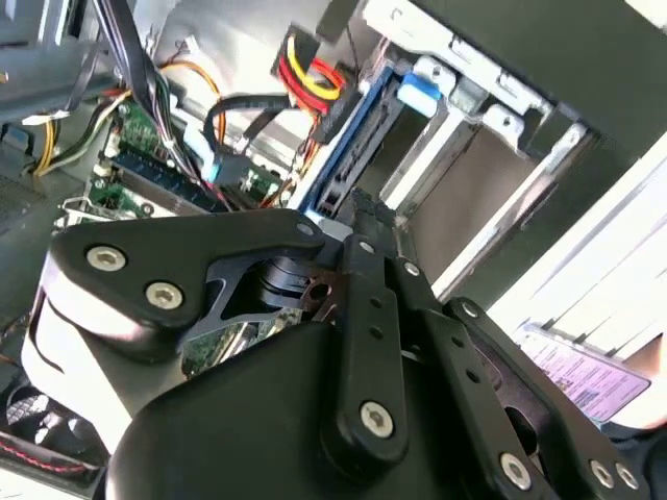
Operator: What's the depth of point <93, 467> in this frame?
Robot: Somewhere near 12.2 inches.
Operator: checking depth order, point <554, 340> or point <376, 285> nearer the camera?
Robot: Closer: point <376, 285>
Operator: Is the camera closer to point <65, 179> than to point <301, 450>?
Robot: no
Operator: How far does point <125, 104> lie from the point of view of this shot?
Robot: Depth: 12.5 inches.
